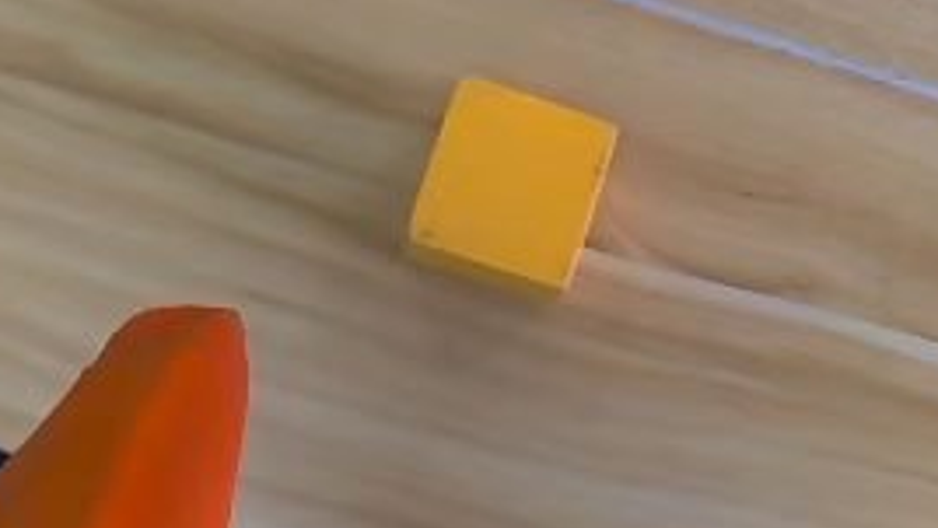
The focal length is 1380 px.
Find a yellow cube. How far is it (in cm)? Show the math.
Position in the image: (519, 162)
Opposite edges: (481, 279), (541, 99)
Apparent size = √((541 - 481)² + (279 - 99)²) = 190 px
Real size ≈ 4.3 cm
Distance = focal length · real size / apparent size = 1380 · 4.3 / 190 = 31.2 cm
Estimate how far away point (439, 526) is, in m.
0.339
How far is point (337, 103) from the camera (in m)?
0.346
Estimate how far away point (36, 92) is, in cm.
33.5
